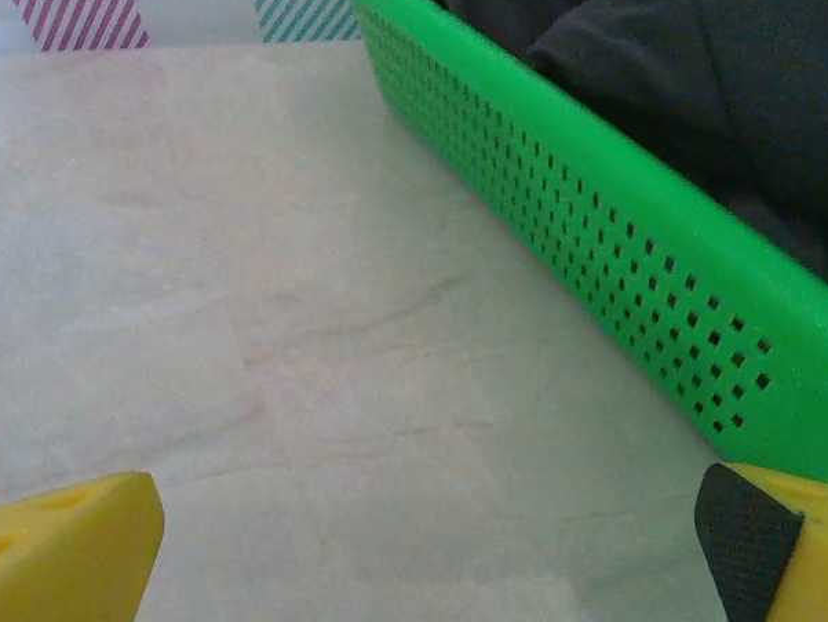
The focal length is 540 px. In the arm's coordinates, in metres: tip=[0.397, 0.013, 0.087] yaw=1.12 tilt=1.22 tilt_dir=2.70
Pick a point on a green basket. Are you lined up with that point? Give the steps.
Green basket: at (579, 276)
Where the gripper would land if it went straight down: (435, 612)
Offset right in the image: about 0.054 m
Offset up in the image: about 0.098 m
Image right, in the arm's axes = (cos(yaw), sin(yaw)) = (cos(1.12), sin(1.12)) = (0.436, 0.900)
Image up, in the arm's axes = (-sin(yaw), cos(yaw)) = (-0.900, 0.436)
Move = offset right * image right + offset up * image up = 0.054 * (0.436, 0.900) + 0.098 * (-0.900, 0.436) = (-0.065, 0.091) m
New position = tip + move = (0.397, 0.013) + (-0.065, 0.091) = (0.332, 0.104) m
Distance to move = sqrt((-0.065)^2 + 0.091^2) = 0.112 m
Lined up (within 0.02 m)? 0.112 >= 0.02, so no
